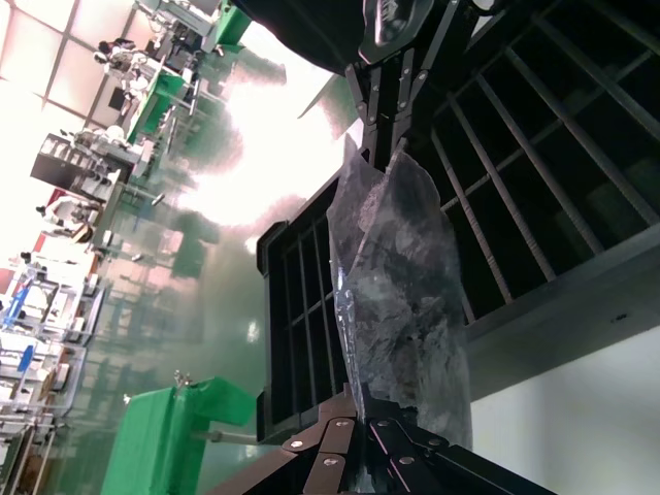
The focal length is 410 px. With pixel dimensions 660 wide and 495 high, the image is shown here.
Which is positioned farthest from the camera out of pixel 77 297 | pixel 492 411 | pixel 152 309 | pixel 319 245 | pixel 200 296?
pixel 77 297

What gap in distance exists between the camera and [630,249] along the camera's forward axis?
0.266 meters

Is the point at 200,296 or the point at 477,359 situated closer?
the point at 477,359

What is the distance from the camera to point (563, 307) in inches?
11.89

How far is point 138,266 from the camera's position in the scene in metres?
5.658

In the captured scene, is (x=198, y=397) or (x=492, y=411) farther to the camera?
(x=198, y=397)

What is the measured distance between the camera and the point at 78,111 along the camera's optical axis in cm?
732.9

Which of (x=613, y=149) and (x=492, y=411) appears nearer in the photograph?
(x=613, y=149)

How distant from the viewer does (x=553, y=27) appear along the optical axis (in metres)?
0.411

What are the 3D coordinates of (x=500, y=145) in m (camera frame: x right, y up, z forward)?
(0.184, 0.106, 0.429)

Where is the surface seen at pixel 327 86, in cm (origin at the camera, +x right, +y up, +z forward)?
(-0.2, 43.6, 110.3)

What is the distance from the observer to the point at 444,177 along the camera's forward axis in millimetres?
477

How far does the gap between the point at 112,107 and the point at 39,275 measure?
3.283 metres

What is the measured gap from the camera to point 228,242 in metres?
3.438

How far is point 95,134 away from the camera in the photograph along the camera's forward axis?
686.5cm

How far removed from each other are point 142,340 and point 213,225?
163.9cm

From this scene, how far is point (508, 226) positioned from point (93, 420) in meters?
5.745

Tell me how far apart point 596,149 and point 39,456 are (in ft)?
24.583

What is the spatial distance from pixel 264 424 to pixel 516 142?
0.440 m

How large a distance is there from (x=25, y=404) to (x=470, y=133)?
7507 mm

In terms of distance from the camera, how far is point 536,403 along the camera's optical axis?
420 millimetres

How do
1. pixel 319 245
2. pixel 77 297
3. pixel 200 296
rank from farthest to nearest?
pixel 77 297, pixel 200 296, pixel 319 245

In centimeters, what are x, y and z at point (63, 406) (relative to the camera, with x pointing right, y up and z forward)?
(-399.6, -243.2, 603.3)
